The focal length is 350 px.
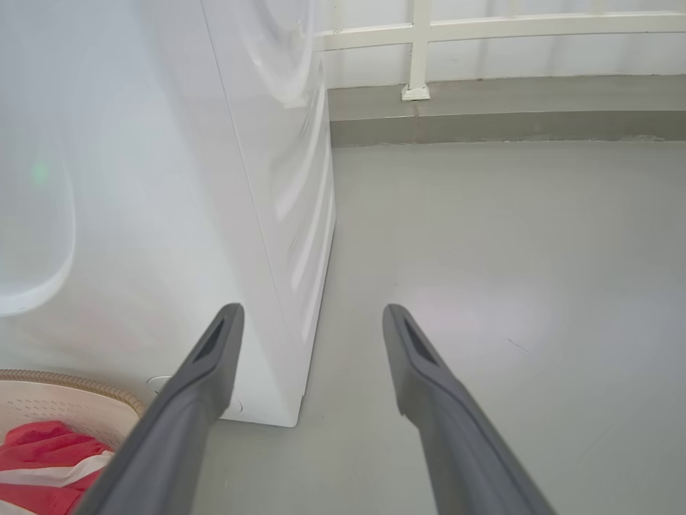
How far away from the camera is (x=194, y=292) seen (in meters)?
0.25

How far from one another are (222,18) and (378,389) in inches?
17.56

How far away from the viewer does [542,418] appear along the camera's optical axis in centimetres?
45.3

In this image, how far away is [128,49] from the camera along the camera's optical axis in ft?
0.47

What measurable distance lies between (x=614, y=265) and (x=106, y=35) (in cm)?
76.5

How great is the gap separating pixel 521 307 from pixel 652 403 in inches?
7.83

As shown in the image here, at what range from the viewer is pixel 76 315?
28.6 cm

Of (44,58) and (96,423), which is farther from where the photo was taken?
(96,423)

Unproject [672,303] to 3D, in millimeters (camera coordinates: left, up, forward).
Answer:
(-509, -72, 580)

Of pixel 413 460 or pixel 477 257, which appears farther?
pixel 477 257

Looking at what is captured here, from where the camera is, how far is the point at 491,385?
1.603 feet

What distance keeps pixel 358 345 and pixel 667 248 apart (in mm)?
589

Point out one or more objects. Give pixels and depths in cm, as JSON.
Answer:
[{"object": "white railing", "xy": [488, 29], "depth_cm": 98.5}]

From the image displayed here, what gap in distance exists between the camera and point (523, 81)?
1135 mm

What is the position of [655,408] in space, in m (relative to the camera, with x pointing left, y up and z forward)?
(-0.393, -0.189, 0.457)

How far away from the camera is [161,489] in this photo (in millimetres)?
50

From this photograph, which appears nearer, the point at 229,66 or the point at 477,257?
the point at 229,66

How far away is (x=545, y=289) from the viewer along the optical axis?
61.5 centimetres
